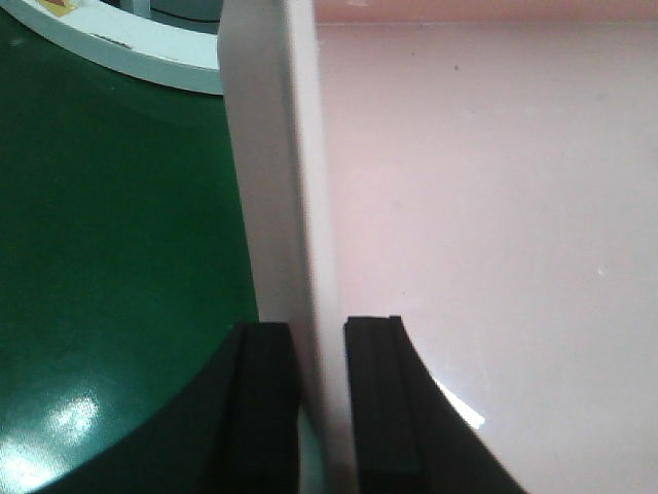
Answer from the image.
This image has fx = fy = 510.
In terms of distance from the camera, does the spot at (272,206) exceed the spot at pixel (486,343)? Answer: Nope
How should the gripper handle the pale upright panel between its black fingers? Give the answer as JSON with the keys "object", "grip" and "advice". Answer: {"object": "pale upright panel", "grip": "one finger on each side of the edge", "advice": "close gently and avoid scraping the surface"}
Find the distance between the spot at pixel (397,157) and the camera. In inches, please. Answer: 8.5 inches
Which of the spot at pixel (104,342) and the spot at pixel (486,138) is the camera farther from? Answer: The spot at pixel (104,342)
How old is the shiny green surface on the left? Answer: I can't tell its age from the photo.
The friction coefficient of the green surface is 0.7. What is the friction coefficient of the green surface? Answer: 0.7
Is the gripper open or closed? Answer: Slightly open, around a pale edge
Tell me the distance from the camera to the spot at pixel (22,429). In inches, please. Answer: 12.2 inches
